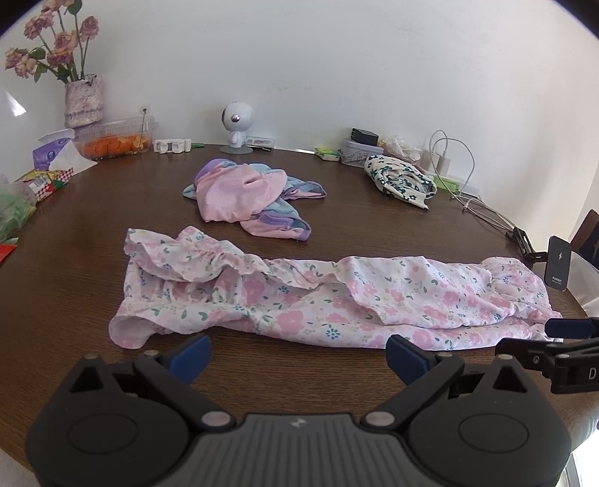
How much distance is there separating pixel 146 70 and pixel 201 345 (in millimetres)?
851

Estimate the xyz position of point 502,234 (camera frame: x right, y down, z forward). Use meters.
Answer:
(0.476, -0.035, 0.530)

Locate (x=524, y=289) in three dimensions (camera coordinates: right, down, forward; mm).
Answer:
(315, 54, 293)

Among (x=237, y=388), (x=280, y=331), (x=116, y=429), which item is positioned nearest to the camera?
(x=116, y=429)

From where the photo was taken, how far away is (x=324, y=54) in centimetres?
62.0

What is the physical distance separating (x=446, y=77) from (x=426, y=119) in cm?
15.7

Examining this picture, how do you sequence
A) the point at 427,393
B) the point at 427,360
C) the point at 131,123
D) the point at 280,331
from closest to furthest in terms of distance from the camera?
1. the point at 427,393
2. the point at 427,360
3. the point at 280,331
4. the point at 131,123

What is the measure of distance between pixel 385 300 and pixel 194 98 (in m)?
0.733

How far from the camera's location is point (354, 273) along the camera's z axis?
10.31 inches

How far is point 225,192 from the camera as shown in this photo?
14.51 inches

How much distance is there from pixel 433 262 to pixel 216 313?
254 mm

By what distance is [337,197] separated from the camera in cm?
49.7

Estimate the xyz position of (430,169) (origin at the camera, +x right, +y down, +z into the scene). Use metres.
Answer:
(0.376, -0.221, 0.728)

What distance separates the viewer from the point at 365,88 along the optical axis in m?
0.667

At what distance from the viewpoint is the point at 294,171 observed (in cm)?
59.5

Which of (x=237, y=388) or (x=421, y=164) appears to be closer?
(x=237, y=388)

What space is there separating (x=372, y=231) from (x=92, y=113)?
825 mm

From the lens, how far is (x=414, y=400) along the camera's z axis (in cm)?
6.2

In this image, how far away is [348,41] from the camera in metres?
0.597

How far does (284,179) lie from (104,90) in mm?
723

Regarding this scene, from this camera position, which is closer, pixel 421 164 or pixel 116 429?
pixel 116 429

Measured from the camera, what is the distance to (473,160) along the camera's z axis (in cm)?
74.9
